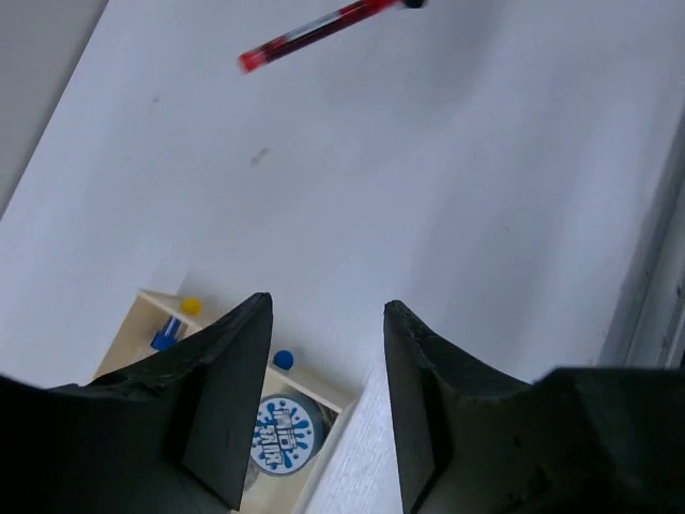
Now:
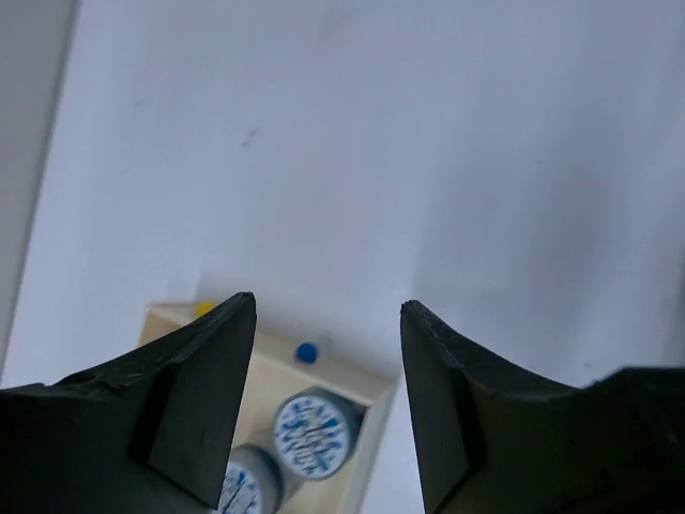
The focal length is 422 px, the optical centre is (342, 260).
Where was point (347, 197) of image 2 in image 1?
[339, 225]
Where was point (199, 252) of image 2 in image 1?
[190, 251]
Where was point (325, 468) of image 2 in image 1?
[289, 465]
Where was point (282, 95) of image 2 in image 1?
[293, 123]
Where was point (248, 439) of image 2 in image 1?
hidden
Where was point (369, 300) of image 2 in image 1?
[345, 319]
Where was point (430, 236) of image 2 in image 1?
[408, 271]
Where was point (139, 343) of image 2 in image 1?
[123, 328]
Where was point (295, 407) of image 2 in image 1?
[270, 406]
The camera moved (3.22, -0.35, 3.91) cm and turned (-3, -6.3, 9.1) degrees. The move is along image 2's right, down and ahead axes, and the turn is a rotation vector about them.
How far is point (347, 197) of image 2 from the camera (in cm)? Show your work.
Same point in image 1: (339, 225)
Lens distortion: small
With the camera's turn undone = (339, 225) rotated by (3, 6.3, -9.1) degrees = (378, 200)
Disparity in x = 378 - 347 = 31 px
Pixels from centre = 378 - 342 = 36 px
Depth = (focal length * move right - pixels from centre * move ahead) / disparity = (422 * 3.22 - 36 * 3.91) / 31 = (1358.84 - 140.76) / 31 = 1218.08 / 31 = 39.3 cm
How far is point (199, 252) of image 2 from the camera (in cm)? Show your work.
Same point in image 1: (190, 251)
Lens distortion: small
With the camera's turn undone = (190, 251) rotated by (3, 6.3, -9.1) degrees = (239, 249)
Disparity in x = 239 - 199 = 40 px
Pixels from centre = 239 - 342 = -103 px
Depth = (focal length * move right - pixels from centre * move ahead) / disparity = (422 * 3.22 - (-103) * 3.91) / 40 = (1358.84 - (-402.73)) / 40 = 1761.57 / 40 = 44.0 cm
